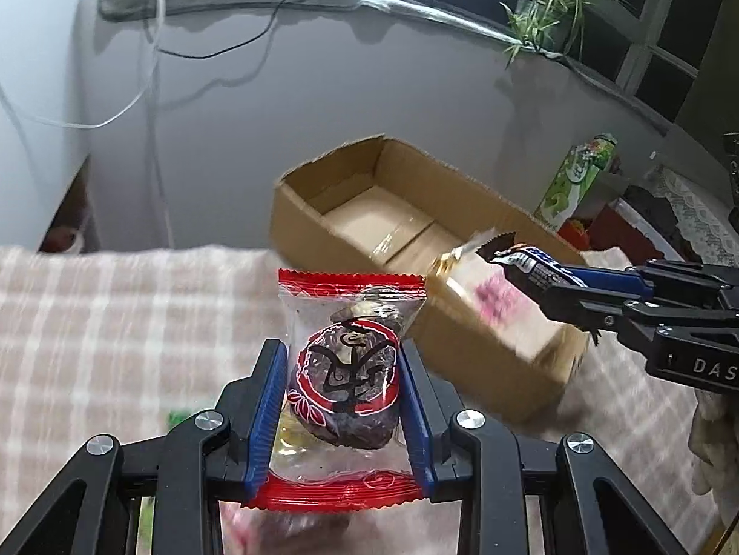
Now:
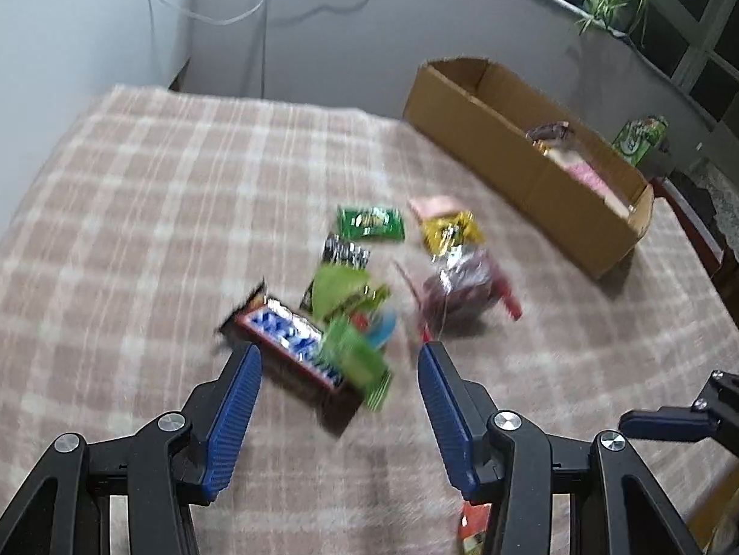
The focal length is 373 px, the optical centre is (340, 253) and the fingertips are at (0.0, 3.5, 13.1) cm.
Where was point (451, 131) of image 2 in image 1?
[319, 265]
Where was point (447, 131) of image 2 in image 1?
[316, 264]
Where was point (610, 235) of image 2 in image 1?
[526, 382]
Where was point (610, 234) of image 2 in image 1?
[525, 382]
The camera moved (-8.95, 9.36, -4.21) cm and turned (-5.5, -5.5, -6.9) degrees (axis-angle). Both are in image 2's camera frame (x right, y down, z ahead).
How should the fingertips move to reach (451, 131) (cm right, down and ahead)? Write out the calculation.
In image 1: (319, 265)
Lens distortion: too large to triangulate
Depth by eye ≈ 31.9 cm
Right of the camera ≈ 10.2 cm
Down from the camera ≈ -11.2 cm
From the fingertips = (right, down, depth) − fingertips = (10.2, -11.2, 31.9) − (0.0, 3.5, 13.1) = (10.2, -14.7, 18.8) cm
If I closed now, would that point be between the fingertips? no
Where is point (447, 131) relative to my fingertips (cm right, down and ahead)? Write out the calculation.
In image 1: (316, 264)
Lens distortion: too large to triangulate
Depth by eye ≈ 32.3 cm
Right of the camera ≈ 10.0 cm
Down from the camera ≈ -11.4 cm
From the fingertips = (right, down, depth) − fingertips = (10.0, -11.4, 32.3) − (0.0, 3.5, 13.1) = (10.0, -14.9, 19.2) cm
If I closed now, would that point be between the fingertips? no
